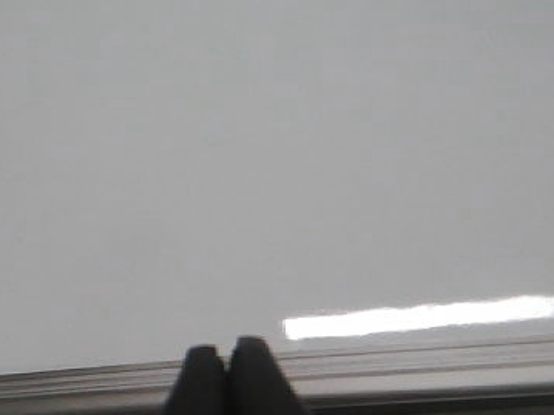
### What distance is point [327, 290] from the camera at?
That's 29.8 centimeters.

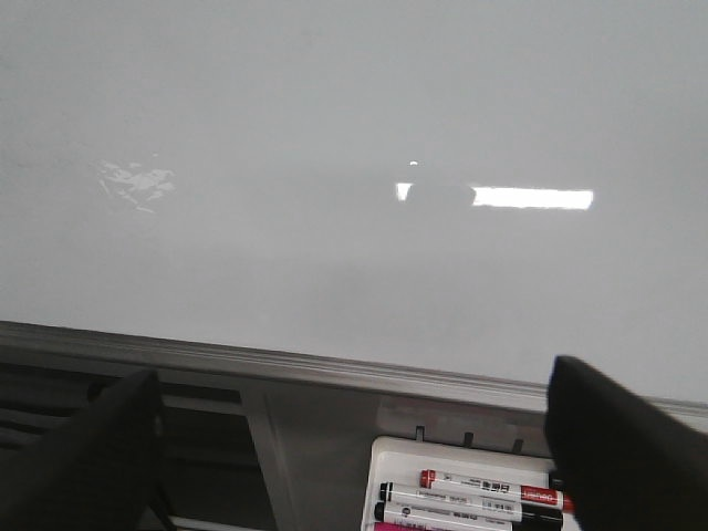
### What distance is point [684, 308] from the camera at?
That's 31.8 centimeters.

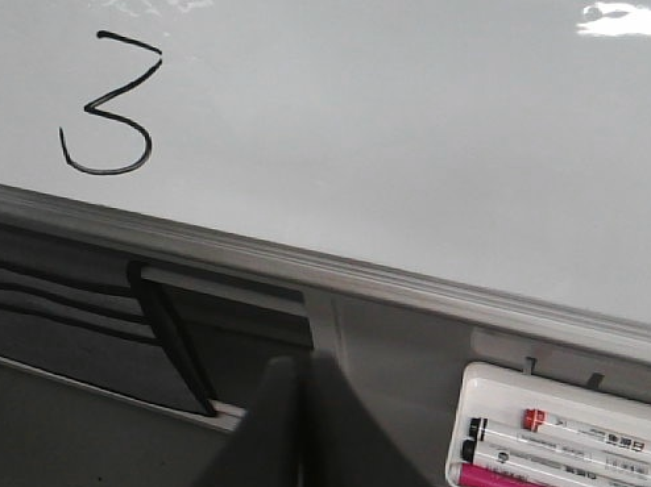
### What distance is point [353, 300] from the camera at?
That's 34.0 centimeters.

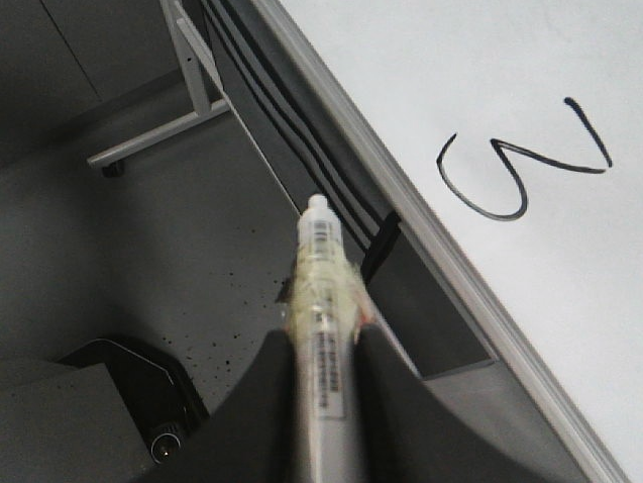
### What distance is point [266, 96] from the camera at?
That's 55.1 centimeters.

